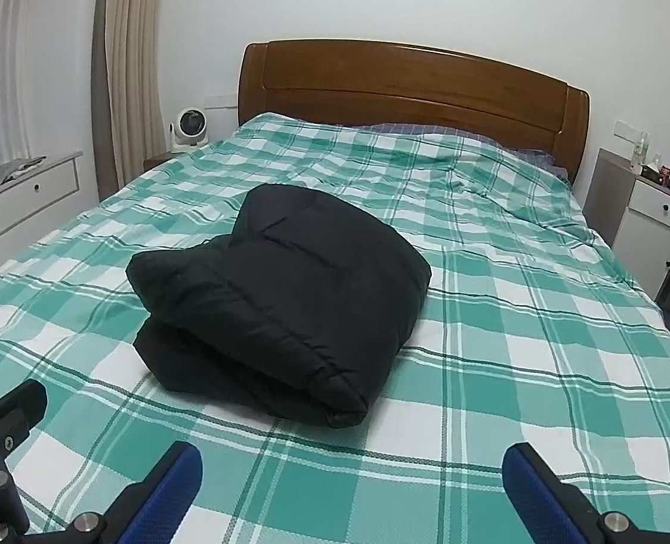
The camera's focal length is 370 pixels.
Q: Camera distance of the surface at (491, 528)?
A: 9.7 in.
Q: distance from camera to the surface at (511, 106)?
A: 61.7 in.
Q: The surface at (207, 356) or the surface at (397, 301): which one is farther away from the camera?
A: The surface at (397, 301).
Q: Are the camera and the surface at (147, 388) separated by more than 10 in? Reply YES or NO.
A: YES.
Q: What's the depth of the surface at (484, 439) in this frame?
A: 13.5 in.
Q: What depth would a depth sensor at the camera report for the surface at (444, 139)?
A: 57.4 in.
